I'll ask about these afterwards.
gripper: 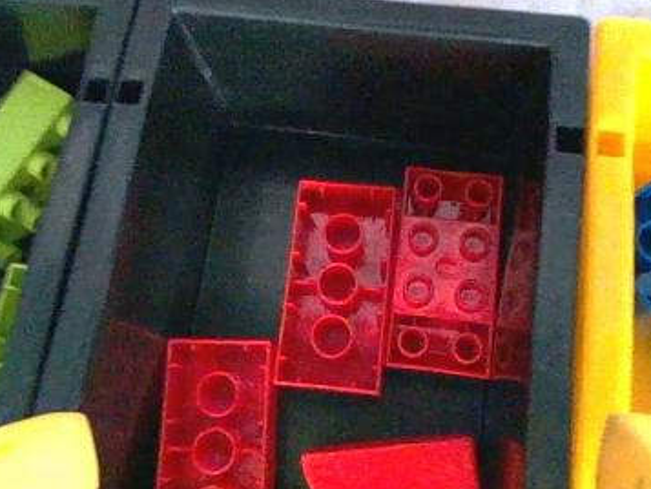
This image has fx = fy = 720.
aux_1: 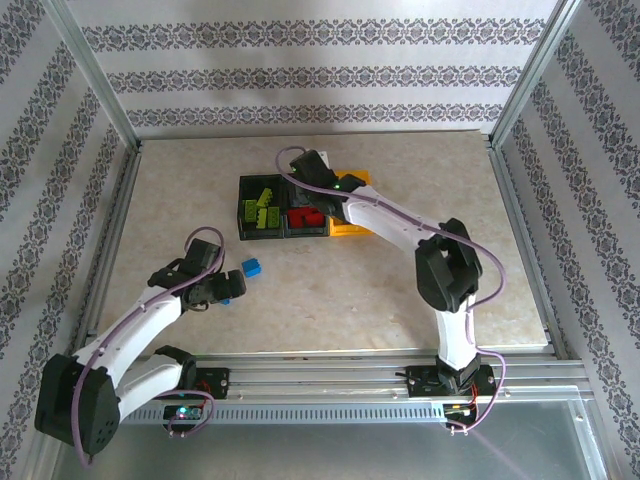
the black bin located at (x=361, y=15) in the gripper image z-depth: 184 millimetres
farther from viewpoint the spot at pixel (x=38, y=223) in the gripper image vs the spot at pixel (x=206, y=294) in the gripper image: the spot at pixel (x=206, y=294) in the gripper image
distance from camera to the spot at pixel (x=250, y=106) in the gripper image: 242 millimetres
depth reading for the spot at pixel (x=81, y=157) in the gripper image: 182 millimetres
